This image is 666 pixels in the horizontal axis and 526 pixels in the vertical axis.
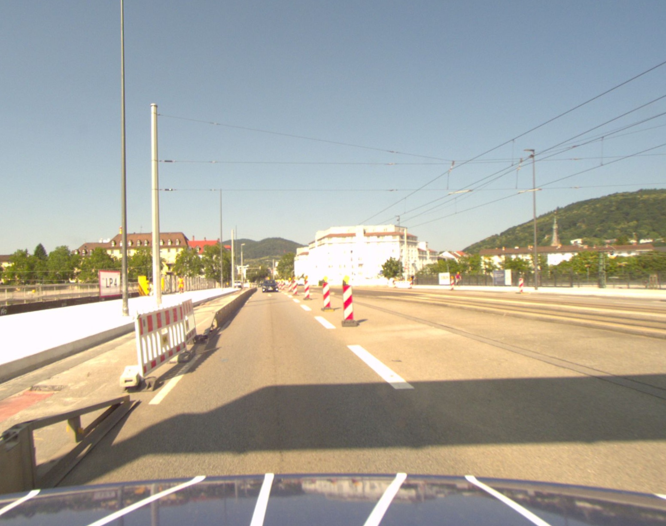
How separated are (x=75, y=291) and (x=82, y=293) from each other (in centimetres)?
78

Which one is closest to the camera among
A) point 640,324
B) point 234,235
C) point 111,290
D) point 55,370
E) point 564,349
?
point 55,370

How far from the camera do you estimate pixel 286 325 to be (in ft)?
41.9

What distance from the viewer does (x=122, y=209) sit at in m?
13.4

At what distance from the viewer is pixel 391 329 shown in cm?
1146

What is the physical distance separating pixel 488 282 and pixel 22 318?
5094 centimetres

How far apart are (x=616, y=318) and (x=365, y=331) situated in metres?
6.79

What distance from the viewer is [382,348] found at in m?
8.80

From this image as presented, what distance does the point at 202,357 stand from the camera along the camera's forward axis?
25.5 ft

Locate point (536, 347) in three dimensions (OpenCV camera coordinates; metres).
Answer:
(3.99, 1.72, 8.65)

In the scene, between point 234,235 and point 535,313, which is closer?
point 535,313

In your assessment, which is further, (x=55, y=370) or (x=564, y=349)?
(x=564, y=349)

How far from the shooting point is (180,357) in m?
6.89

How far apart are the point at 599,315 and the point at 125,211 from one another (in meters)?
15.8

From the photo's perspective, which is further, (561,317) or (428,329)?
(561,317)

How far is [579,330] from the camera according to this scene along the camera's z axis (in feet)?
33.2

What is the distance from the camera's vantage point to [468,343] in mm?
9344

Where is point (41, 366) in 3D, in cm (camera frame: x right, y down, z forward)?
(-571, 201, 674)

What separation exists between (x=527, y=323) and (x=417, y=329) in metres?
2.96

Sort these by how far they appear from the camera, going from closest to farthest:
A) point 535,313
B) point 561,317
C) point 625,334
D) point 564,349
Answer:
1. point 564,349
2. point 625,334
3. point 561,317
4. point 535,313

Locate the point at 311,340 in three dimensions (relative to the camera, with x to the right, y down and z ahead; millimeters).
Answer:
(-628, 1941, 9761)

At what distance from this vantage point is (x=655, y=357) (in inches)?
300

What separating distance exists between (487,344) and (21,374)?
30.7ft
